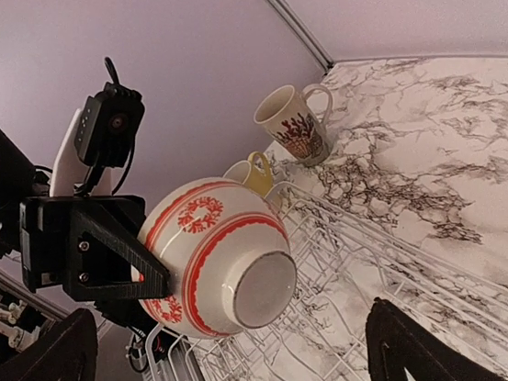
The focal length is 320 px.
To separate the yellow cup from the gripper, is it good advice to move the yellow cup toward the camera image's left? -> no
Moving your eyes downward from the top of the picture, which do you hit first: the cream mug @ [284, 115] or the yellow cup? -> the cream mug
